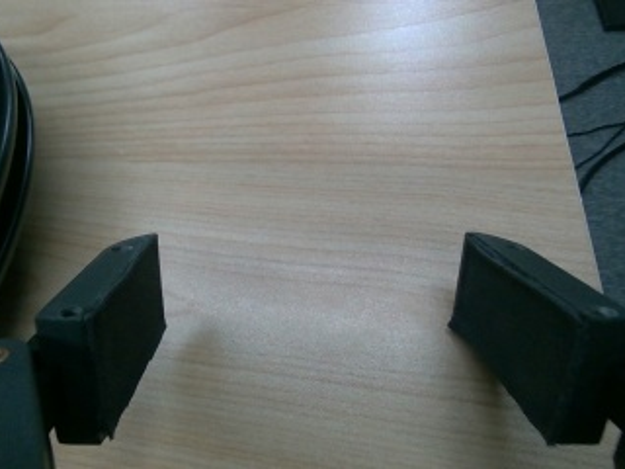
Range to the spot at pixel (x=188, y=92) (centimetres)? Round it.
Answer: That's 16 cm.
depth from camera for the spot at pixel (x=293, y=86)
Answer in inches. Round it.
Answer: The camera is 6 in from the spot at pixel (x=293, y=86).
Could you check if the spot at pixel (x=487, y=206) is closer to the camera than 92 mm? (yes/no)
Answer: No.
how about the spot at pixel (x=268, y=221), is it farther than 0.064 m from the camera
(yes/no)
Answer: Yes.
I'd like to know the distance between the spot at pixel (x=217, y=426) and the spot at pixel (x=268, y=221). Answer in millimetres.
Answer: Roughly 58 mm.
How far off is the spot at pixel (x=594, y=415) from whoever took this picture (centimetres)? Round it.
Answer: About 7 cm.
